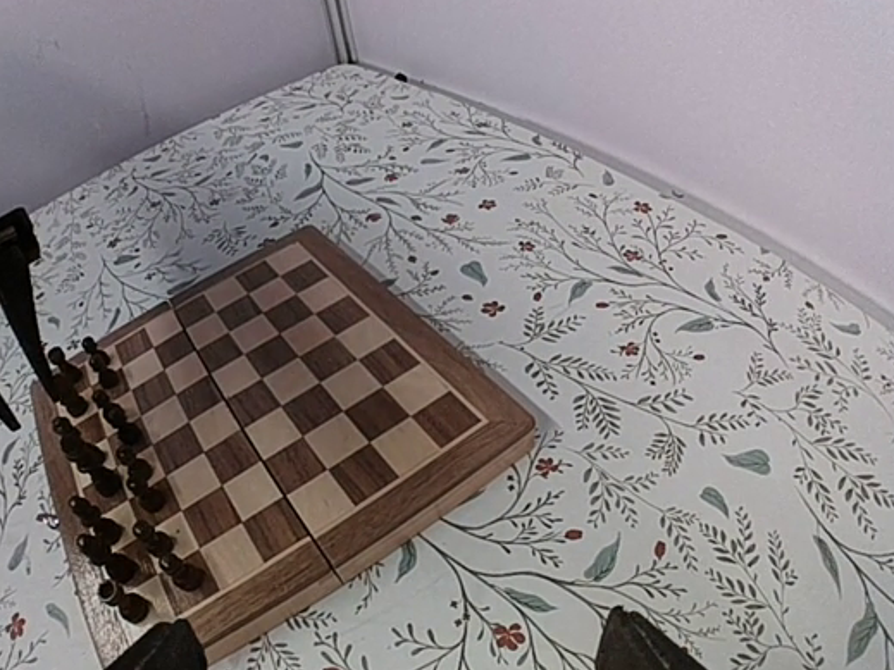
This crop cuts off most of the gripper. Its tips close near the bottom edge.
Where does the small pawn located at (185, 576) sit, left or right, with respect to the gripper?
left
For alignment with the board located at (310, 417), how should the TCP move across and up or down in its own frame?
left by 4.9 cm, down by 10.4 cm
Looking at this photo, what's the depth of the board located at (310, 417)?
36.2 cm
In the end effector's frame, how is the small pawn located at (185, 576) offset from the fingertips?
left by 11.0 cm, down by 14.3 cm, forward by 14.7 cm
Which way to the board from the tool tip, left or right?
left
